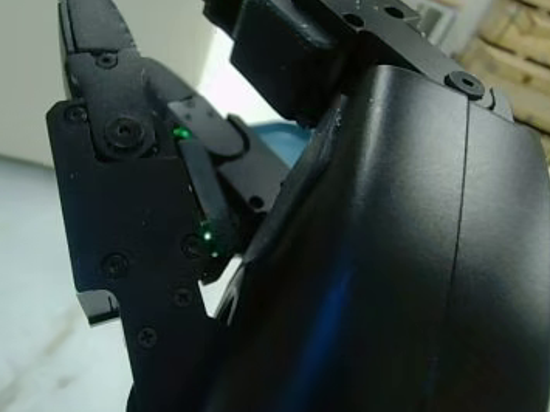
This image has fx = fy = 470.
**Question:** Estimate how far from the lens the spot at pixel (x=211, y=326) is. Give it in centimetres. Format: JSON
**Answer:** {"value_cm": 7.2}

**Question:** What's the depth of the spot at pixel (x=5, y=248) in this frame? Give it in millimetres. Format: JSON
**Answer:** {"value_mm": 202}

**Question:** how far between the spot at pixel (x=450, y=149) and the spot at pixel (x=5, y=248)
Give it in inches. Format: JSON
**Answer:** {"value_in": 7.9}

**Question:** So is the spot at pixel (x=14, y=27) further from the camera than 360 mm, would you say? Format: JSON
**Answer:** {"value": false}

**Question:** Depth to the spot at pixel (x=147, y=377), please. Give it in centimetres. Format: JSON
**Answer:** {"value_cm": 6.9}

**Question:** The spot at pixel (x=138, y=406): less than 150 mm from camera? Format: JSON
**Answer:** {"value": true}

